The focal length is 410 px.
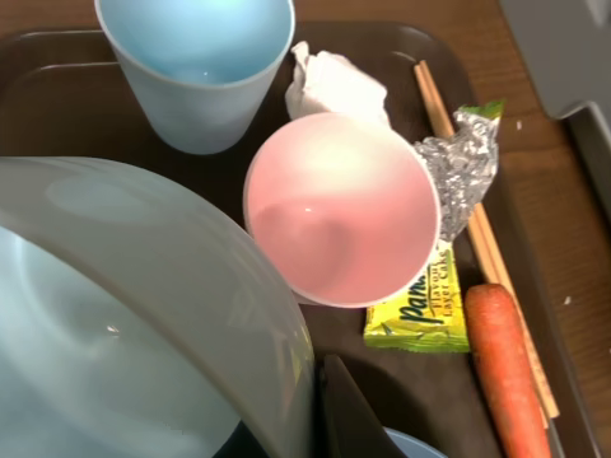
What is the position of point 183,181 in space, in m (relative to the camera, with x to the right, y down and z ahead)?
(-0.066, -0.026, 0.225)

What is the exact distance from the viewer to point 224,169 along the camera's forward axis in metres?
0.234

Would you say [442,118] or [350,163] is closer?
[350,163]

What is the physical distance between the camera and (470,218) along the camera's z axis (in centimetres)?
25.6

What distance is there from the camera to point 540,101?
31.1 cm

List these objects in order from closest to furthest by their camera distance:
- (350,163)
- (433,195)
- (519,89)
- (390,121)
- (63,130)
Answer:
(433,195)
(350,163)
(63,130)
(390,121)
(519,89)

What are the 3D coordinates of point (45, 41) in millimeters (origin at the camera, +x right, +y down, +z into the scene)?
(-144, -104, 228)

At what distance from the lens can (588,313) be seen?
0.270 metres

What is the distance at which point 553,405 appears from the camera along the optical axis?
234mm

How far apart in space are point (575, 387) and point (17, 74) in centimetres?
36.3

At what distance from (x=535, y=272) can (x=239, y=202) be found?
0.635 ft

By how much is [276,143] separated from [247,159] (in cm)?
8.7

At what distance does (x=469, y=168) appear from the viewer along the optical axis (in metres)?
0.220

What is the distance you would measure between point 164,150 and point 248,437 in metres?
0.197

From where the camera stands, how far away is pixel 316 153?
0.177 metres

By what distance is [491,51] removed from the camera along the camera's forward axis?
314 millimetres

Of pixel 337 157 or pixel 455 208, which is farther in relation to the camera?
pixel 455 208
